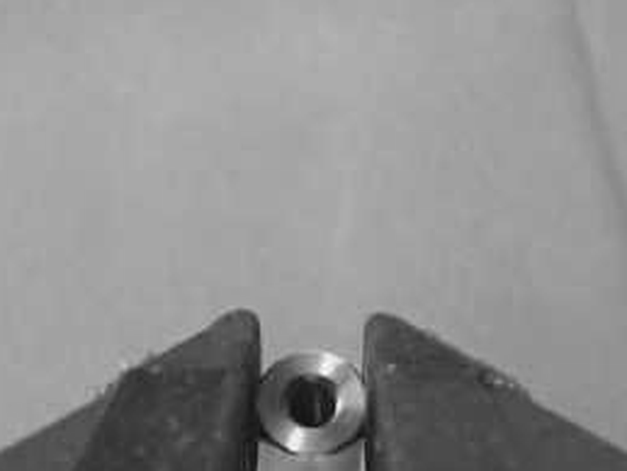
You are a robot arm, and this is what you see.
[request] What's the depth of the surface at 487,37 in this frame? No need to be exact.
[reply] 337 millimeters.
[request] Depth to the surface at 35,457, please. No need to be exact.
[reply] 112 millimeters.
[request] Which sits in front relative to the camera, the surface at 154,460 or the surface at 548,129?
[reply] The surface at 154,460.
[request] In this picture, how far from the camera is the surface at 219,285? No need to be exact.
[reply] 307 millimeters.
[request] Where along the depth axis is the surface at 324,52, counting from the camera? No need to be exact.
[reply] 336 millimeters.
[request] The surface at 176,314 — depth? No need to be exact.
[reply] 304 millimeters.
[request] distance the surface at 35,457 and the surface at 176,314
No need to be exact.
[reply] 192 millimeters.
